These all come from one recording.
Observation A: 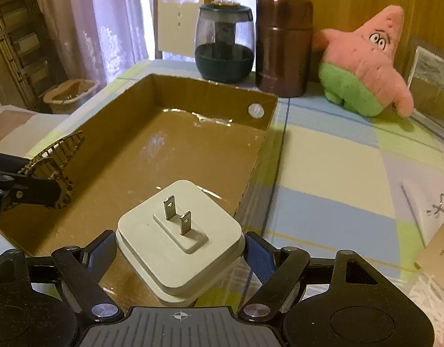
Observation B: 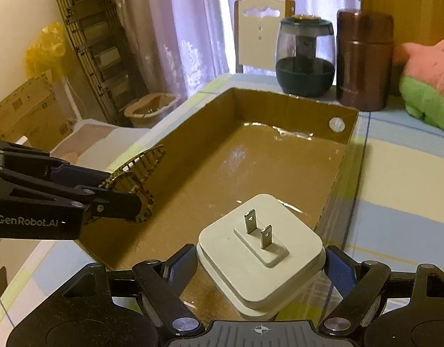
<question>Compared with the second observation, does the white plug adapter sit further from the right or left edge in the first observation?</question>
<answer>Right</answer>
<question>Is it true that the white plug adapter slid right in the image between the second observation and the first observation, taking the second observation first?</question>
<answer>No</answer>
